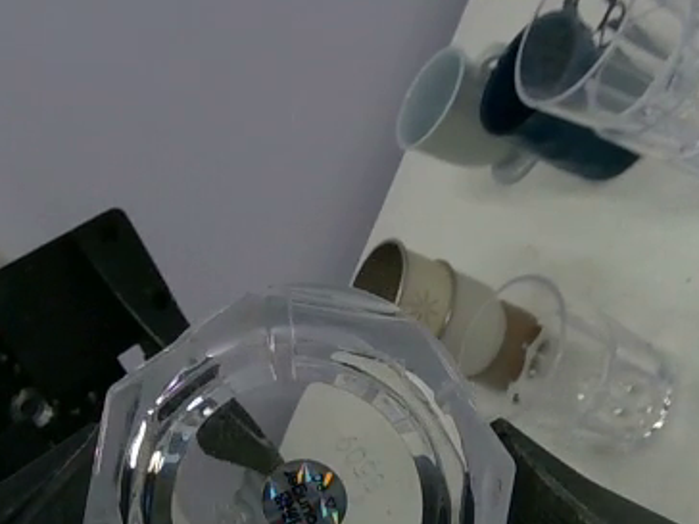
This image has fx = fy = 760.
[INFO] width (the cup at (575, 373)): 8.3 cm.
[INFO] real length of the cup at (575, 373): 13.1 cm.
